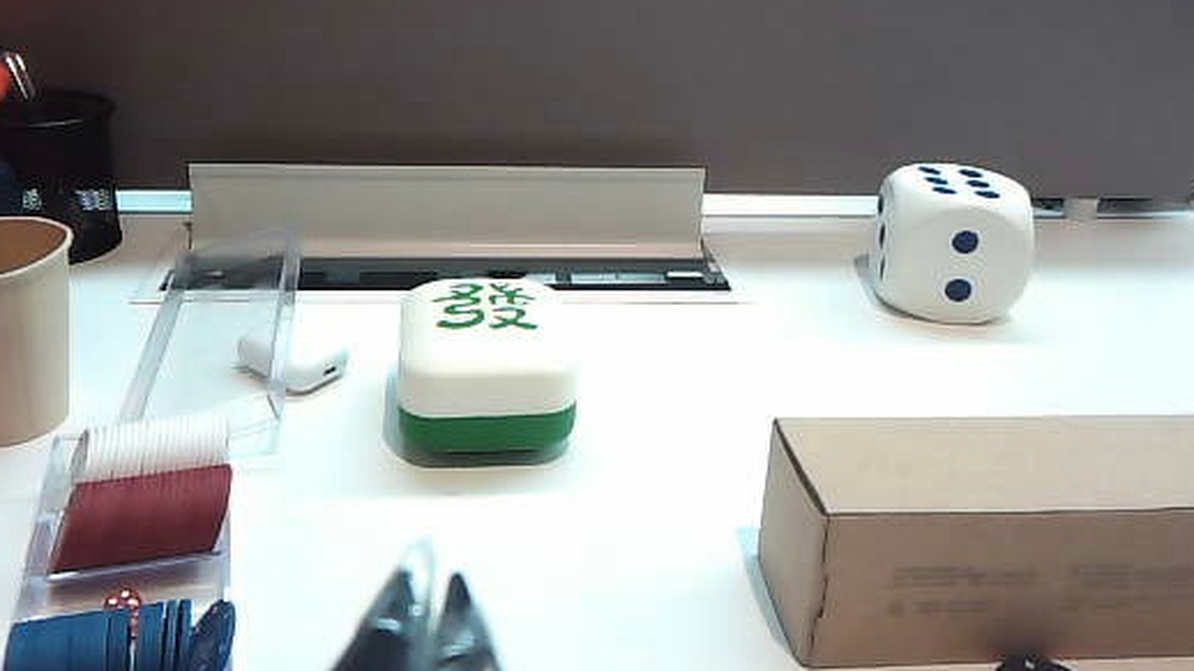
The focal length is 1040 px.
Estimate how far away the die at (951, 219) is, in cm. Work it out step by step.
True span ≈ 10.1 cm
Opposite edges: (951, 164), (951, 321)
Span in the image = 321 - 164 = 157 px
Depth = focal length × true span / span in the image = 1040 × 10.1 / 157 = 66.9 cm
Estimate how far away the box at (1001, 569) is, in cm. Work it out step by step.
True span ≈ 8.8 cm
Opposite edges: (1000, 418), (1003, 655)
Span in the image = √((1003 - 1000)² + (655 - 418)²) = 237 px
Depth = focal length × true span / span in the image = 1040 × 8.8 / 237 = 38.6 cm
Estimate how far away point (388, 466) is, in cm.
49.3
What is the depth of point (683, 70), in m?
0.758
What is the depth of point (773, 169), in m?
0.791
